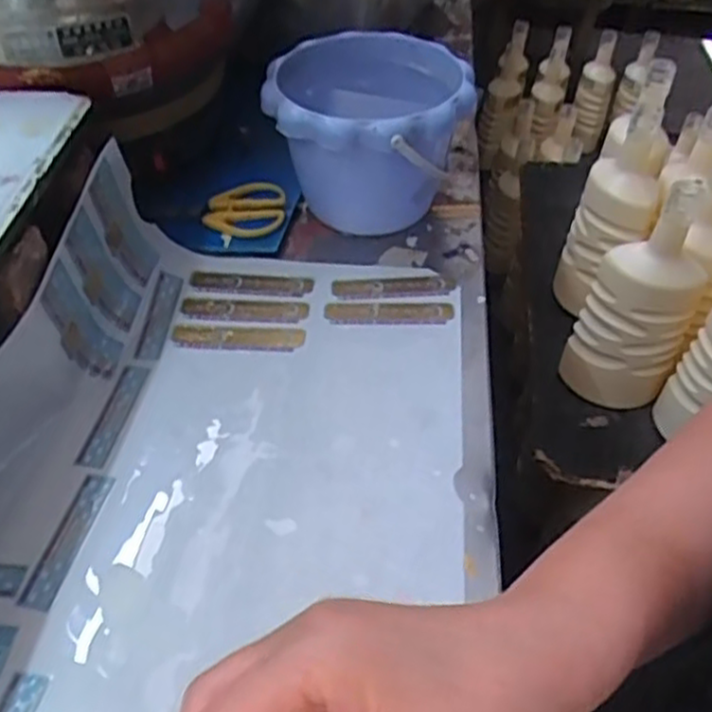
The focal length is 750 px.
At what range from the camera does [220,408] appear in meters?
0.479

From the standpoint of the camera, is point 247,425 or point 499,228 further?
point 499,228

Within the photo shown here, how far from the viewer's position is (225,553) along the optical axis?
1.335 ft

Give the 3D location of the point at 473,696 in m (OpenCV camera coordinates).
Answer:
(0.035, 0.100, 0.217)

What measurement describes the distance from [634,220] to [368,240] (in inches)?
14.72

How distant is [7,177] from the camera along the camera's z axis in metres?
0.430

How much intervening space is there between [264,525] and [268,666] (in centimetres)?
19.3

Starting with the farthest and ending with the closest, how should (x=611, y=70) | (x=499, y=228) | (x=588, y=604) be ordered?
(x=611, y=70)
(x=499, y=228)
(x=588, y=604)

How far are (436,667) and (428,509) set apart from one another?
0.204 meters

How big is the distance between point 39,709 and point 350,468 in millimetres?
202

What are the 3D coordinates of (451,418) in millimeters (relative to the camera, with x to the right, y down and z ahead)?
(61, 40, 476)

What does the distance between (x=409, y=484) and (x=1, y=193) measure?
0.282m

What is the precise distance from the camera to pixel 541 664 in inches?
8.88

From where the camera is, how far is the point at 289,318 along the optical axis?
0.540 metres

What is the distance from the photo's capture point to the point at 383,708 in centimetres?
21.6

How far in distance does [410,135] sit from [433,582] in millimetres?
293

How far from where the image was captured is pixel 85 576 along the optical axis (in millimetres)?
399

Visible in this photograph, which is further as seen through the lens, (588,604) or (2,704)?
(2,704)

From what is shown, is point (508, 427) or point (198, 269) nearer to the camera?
point (198, 269)

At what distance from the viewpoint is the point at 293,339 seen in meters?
0.527

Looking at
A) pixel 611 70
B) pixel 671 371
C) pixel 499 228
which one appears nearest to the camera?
pixel 671 371

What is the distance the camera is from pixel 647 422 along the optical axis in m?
0.815

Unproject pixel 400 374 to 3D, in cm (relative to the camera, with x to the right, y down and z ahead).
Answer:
(3.0, 1.3, 50.6)
